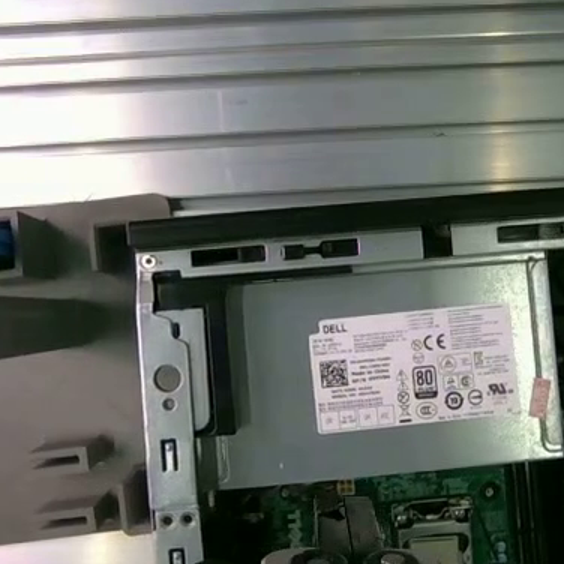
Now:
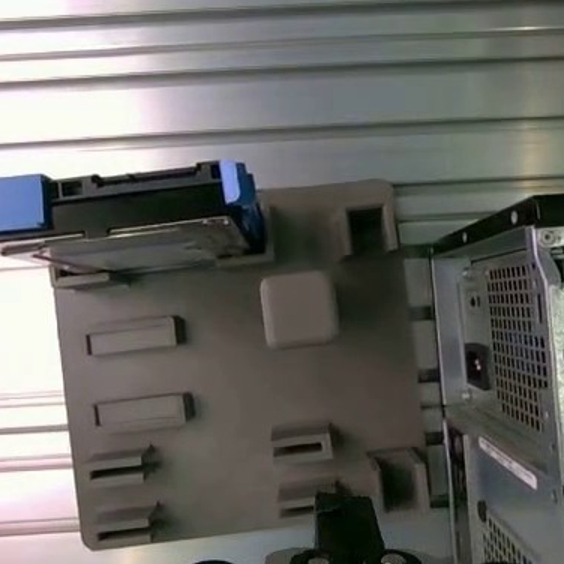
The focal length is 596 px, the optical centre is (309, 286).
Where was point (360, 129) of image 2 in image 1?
[139, 144]
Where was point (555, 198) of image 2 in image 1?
[156, 223]
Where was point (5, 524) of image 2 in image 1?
out of view
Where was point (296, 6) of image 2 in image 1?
[78, 22]
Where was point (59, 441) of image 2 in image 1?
out of view
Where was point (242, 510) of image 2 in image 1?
[14, 521]
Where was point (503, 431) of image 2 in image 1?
hidden
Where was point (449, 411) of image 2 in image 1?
hidden
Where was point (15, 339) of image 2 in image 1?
out of view
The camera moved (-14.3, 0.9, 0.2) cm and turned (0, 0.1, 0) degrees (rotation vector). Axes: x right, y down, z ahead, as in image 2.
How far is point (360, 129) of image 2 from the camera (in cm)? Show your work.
Same point in image 1: (139, 144)
Lens distortion: small
Corrected for the turn = (139, 144) rotated by (0, -0.1, 0) degrees = (138, 144)
Parallax in x = 138 - 360 = -222 px
Pixels from centre = 138 - 309 = -171 px
Depth = (focal length * move right - pixels from centre * move ahead) / parallax = (596 * (-14.3) - (-171) * 0.2) / (-222) = (-8522.8 - (-34.2)) / (-222) = -8488.6 / (-222) = 38.2 cm
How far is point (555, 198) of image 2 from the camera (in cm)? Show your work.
Same point in image 1: (156, 223)
Lens distortion: small
Corrected for the turn = (156, 223) rotated by (0, -0.1, 0) degrees = (155, 223)
Parallax in x = 155 - 555 = -400 px
Pixels from centre = 155 - 309 = -154 px
Depth = (focal length * move right - pixels from centre * move ahead) / parallax = (596 * (-14.3) - (-154) * 0.2) / (-400) = (-8522.8 - (-30.8)) / (-400) = -8492 / (-400) = 21.2 cm
